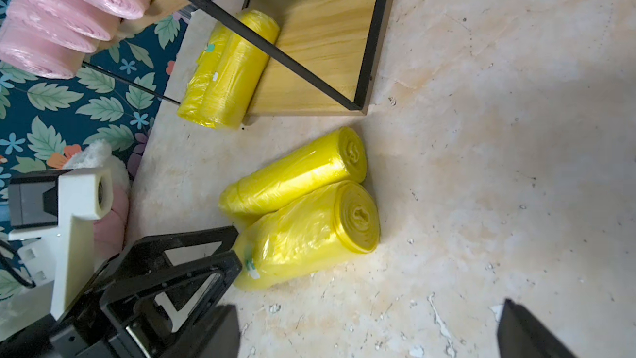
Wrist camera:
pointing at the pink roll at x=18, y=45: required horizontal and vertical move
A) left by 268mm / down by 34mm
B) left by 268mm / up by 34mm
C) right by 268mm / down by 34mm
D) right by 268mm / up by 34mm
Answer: B
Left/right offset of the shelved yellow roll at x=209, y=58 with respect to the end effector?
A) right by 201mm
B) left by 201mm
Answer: B
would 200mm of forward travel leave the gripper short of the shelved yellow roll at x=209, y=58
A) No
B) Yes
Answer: B
